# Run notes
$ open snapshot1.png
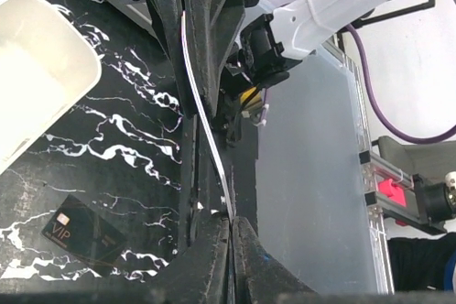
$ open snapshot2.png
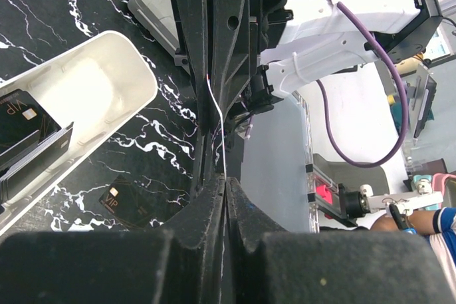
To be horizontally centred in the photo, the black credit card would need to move right.
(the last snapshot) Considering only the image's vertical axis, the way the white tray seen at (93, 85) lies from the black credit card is up.
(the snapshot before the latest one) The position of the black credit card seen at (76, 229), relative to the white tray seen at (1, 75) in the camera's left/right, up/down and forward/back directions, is 7.3 centimetres right, 15.8 centimetres down and 1.2 centimetres forward.
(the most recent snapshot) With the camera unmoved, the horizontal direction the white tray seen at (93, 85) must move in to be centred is right.
